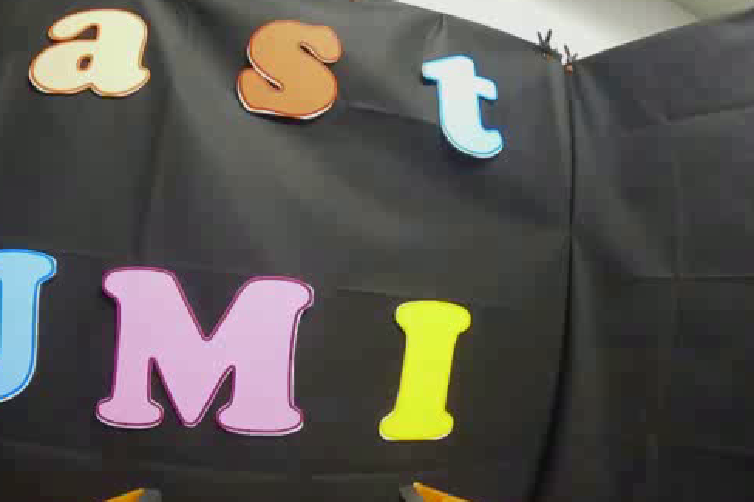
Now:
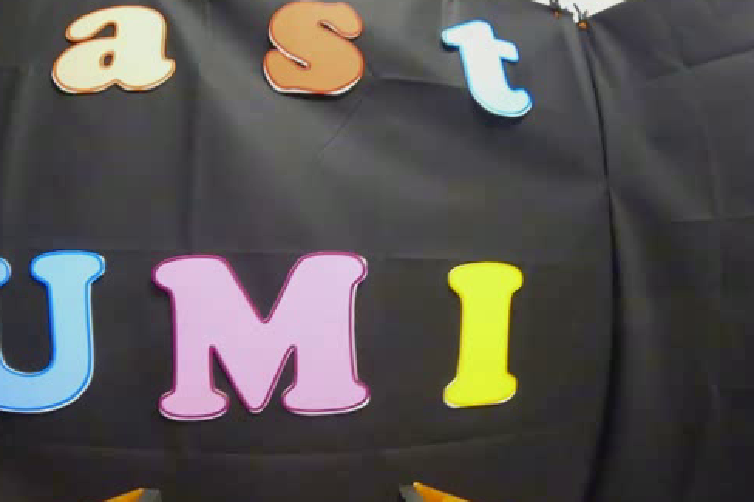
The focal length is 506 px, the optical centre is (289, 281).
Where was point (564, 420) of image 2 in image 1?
[499, 462]
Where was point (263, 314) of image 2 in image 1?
[206, 332]
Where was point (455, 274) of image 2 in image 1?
[402, 310]
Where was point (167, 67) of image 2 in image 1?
[142, 75]
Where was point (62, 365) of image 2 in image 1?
[5, 361]
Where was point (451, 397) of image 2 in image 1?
[386, 430]
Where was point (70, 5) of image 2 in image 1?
[58, 3]
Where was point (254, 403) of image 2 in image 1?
[188, 418]
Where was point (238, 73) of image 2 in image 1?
[211, 88]
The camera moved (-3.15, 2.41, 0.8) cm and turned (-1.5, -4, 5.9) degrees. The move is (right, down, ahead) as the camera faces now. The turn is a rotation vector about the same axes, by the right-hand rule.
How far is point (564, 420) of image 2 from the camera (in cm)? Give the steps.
Same point in image 1: (499, 462)
Lens distortion: too large to triangulate
Depth ≈ 93.3 cm
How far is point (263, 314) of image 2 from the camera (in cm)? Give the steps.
Same point in image 1: (206, 332)
Lens distortion: too large to triangulate
Depth ≈ 87.4 cm
